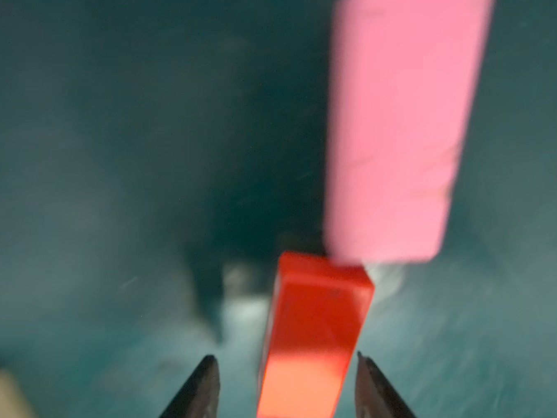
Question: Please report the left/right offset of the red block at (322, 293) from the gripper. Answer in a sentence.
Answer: Relative to the jaws, the side-to-side position of the red block at (322, 293) is 0.009 m to the right.

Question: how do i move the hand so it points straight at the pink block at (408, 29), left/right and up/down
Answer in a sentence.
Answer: Relative to where the gripper currently aims, the pink block at (408, 29) lies 0.025 m to the right and 0.095 m up.

